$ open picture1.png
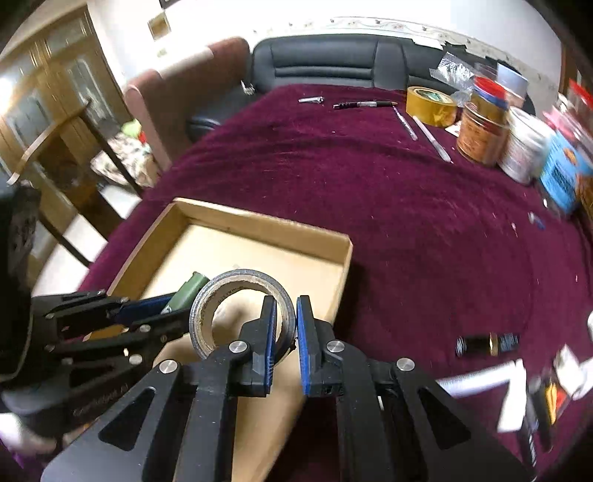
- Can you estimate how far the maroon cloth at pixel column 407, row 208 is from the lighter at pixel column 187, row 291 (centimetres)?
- approx. 22.7 cm
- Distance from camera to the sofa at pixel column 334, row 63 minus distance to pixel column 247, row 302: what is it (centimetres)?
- approx. 78.8 cm
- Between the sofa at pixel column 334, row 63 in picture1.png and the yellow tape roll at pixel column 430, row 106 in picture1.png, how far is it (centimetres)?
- approx. 103.0 cm
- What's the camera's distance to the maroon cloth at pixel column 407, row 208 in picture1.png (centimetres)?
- approx. 22.1 cm
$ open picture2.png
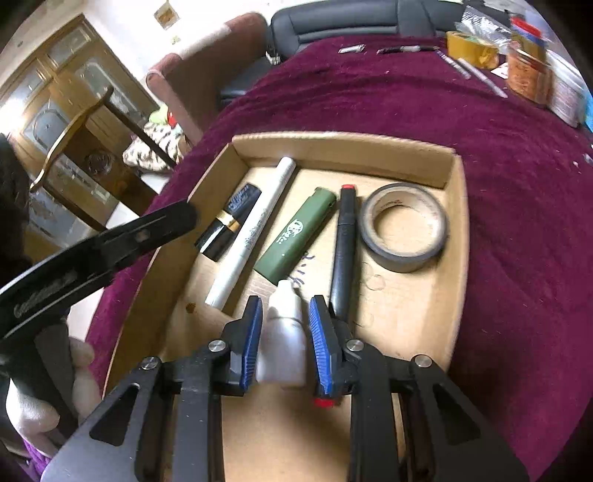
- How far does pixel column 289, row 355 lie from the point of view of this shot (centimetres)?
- approx. 10.6 cm
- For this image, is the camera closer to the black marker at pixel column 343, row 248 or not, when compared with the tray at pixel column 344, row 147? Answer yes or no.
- yes
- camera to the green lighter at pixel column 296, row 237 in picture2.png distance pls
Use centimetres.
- approx. 15.4 cm
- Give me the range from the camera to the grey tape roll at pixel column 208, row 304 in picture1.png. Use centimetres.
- approx. 12.1 cm
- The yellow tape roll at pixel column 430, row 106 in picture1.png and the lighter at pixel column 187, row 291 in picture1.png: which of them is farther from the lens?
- the yellow tape roll
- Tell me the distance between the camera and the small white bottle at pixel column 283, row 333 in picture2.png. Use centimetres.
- approx. 11.7 cm
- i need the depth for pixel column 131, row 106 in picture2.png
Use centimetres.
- approx. 206.6 cm
